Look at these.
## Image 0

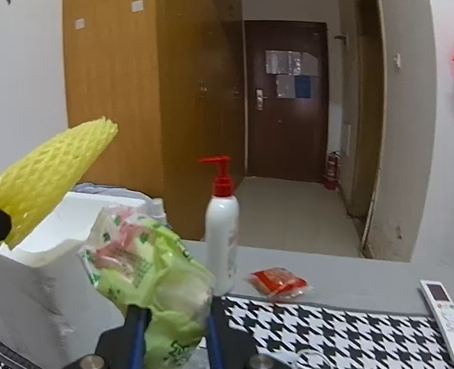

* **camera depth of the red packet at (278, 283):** 0.429 m
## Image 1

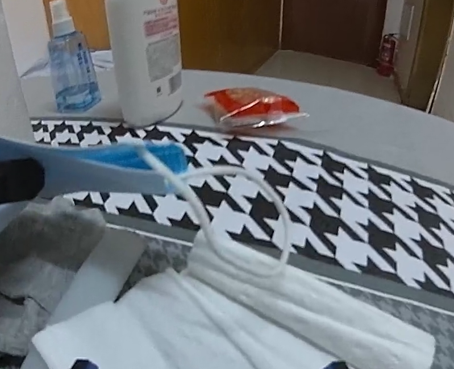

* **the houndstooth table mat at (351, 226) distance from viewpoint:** 0.197 m
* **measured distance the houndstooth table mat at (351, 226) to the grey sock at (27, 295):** 0.180 m
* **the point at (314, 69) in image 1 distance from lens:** 3.022 m
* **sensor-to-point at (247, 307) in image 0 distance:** 0.408 m
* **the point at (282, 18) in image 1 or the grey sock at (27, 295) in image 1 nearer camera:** the grey sock at (27, 295) in image 1
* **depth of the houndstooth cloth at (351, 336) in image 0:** 0.345 m
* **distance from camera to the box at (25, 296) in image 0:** 0.215 m
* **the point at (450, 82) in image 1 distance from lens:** 1.434 m
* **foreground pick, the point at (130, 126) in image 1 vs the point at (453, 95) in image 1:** the point at (130, 126) in image 1
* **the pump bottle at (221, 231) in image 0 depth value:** 0.403 m
